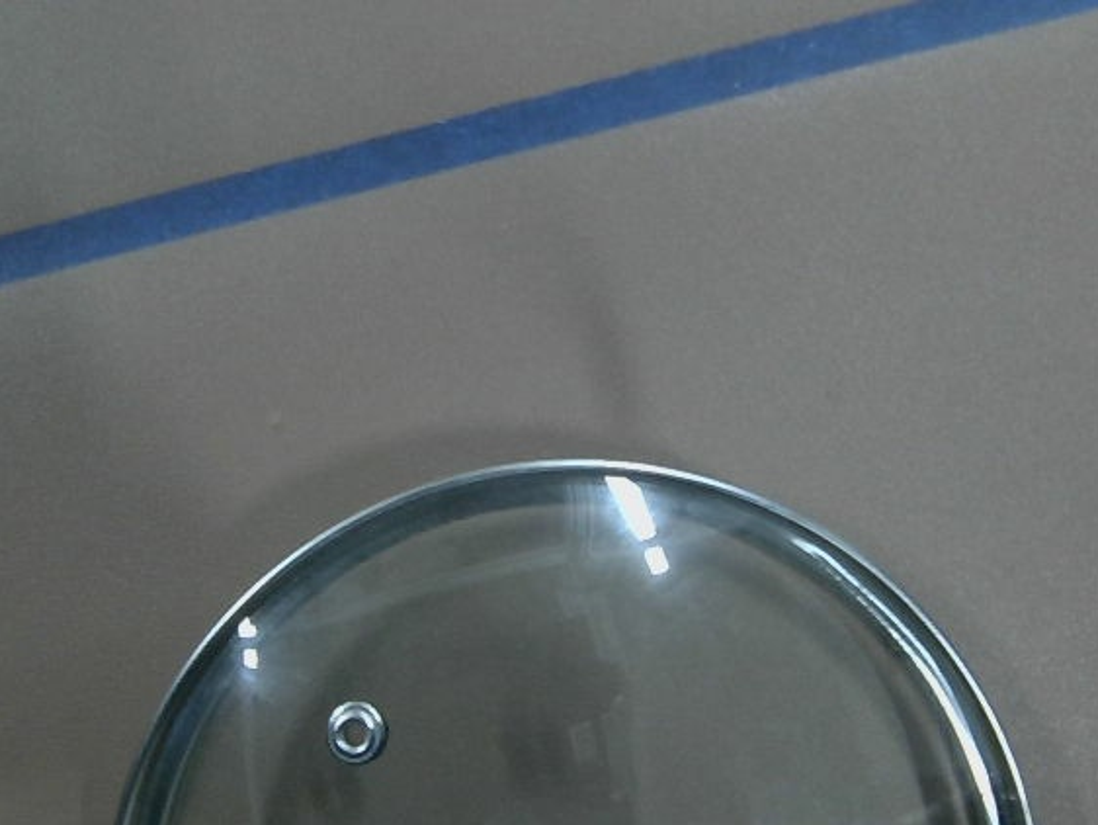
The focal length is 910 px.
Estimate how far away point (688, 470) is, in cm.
18.4
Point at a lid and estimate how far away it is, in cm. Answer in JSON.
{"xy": [540, 669], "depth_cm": 18.6}
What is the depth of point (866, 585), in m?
0.182
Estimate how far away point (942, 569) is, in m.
0.183
